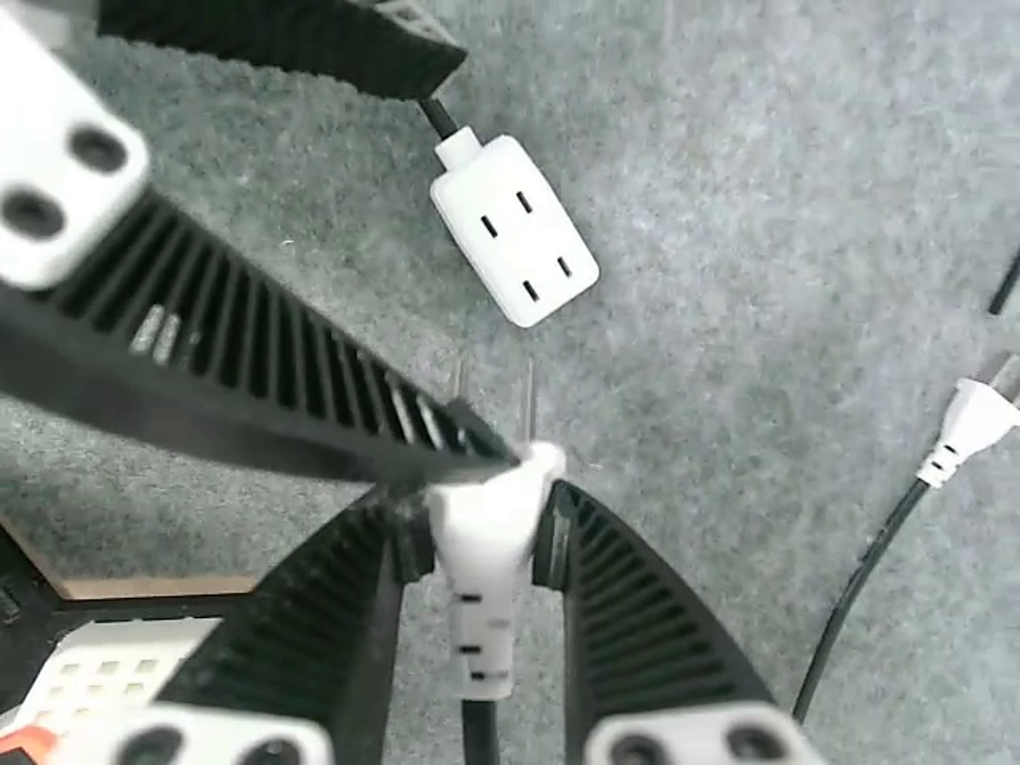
Tell me how far into the scene the loose white outlet socket at x=520, y=230 sits, measured from the camera. Give it in inches. No need to be exact.

9

narrower than 2 inches, the loose white outlet socket at x=520, y=230?

yes

